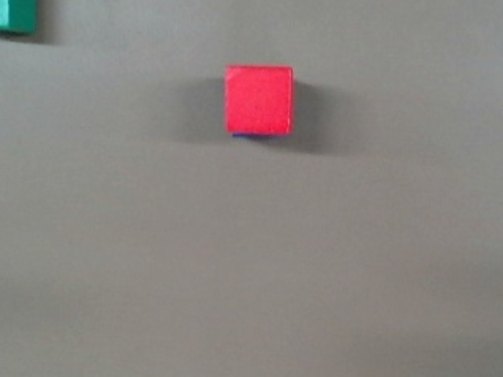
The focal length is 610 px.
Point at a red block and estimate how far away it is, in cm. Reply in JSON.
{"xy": [260, 91], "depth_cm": 45.4}
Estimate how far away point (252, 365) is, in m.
0.603
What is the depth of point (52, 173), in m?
0.570
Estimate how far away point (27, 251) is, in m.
0.587
